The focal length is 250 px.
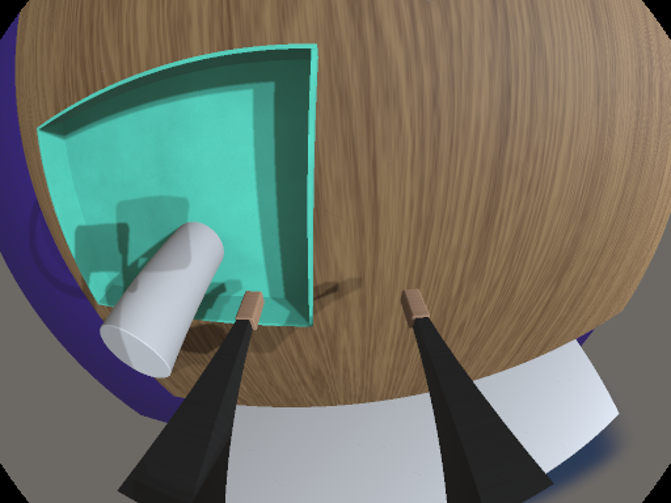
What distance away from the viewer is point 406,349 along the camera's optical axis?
0.227m

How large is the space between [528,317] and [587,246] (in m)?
0.112

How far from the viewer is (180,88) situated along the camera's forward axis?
0.306 ft

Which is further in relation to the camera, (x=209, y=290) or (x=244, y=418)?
(x=244, y=418)

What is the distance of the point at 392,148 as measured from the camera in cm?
12.4

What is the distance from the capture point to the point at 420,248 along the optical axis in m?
0.161

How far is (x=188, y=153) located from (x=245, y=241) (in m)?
0.065

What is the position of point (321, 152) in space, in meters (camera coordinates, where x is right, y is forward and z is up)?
(-0.007, 0.124, 0.053)

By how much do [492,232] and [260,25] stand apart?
19.7cm

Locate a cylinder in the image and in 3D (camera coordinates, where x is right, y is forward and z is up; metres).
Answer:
(164,300), at (-0.074, 0.088, -0.021)

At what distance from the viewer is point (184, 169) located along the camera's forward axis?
11.9cm

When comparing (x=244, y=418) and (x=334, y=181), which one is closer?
(x=334, y=181)

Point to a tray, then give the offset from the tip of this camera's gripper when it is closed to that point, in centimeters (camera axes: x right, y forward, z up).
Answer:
(195, 172), offset (-7.8, -1.3, 7.1)

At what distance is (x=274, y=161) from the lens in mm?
122

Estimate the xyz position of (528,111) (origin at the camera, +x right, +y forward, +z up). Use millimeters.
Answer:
(126, 107, 91)

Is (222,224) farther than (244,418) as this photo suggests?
No

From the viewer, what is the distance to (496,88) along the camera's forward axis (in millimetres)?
102

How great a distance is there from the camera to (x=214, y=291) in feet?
0.556

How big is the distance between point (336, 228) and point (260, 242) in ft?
0.158
